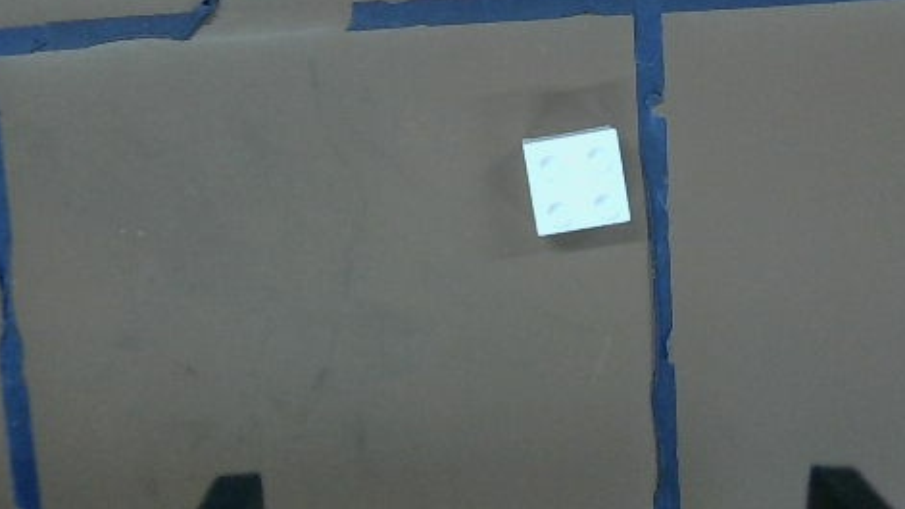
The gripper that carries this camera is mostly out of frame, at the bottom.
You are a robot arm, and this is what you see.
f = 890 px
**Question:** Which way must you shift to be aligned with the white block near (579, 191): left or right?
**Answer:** right

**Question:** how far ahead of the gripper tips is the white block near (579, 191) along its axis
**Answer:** 15.7 cm

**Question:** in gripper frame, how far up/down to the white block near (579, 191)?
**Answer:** up: 3.4 cm

